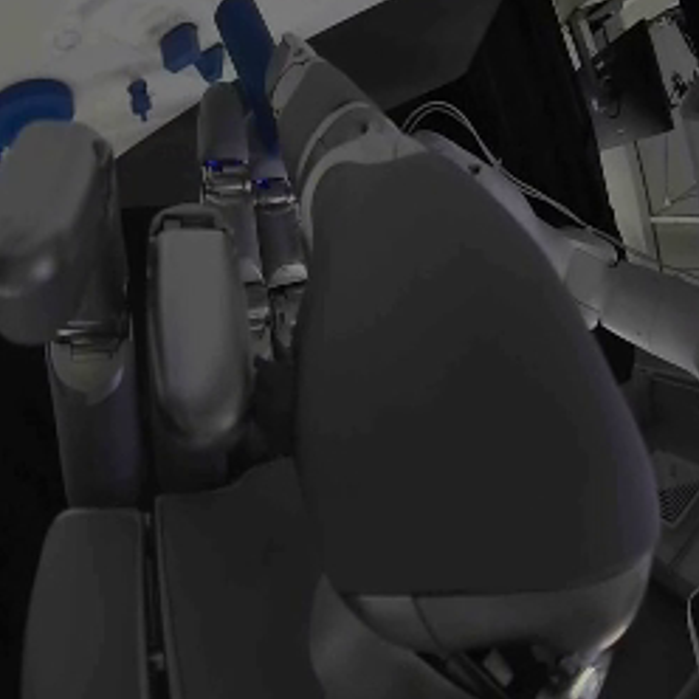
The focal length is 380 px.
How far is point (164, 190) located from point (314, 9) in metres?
0.36

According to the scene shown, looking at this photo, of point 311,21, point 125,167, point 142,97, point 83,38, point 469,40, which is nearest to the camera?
point 83,38

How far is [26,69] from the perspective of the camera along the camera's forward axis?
0.14m

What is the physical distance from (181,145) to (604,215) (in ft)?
4.70

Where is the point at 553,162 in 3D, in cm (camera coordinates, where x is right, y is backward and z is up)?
(75.0, -117.5, 50.8)

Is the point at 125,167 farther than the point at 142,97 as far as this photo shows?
Yes

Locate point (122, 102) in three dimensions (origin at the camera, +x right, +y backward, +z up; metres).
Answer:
(-0.174, -0.227, 0.139)

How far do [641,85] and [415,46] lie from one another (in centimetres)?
132.2

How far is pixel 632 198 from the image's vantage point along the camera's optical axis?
2.88m

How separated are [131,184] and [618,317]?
696mm

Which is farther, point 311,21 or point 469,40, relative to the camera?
point 469,40

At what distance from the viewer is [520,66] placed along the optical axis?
109.2 cm

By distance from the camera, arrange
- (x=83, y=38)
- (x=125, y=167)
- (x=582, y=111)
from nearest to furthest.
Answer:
(x=83, y=38) < (x=125, y=167) < (x=582, y=111)

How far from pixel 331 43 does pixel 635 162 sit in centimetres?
392.8

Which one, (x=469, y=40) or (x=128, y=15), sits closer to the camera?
(x=128, y=15)

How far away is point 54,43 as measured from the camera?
0.442ft

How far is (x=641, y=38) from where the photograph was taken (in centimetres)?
93.5

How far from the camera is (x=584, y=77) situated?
1.10 meters

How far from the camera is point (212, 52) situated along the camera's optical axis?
0.668ft

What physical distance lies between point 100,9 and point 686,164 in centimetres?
405.4

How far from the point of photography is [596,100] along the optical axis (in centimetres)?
113.2

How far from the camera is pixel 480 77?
112.2 centimetres

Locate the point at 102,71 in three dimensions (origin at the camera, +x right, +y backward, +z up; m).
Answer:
(-0.160, -0.180, 0.131)
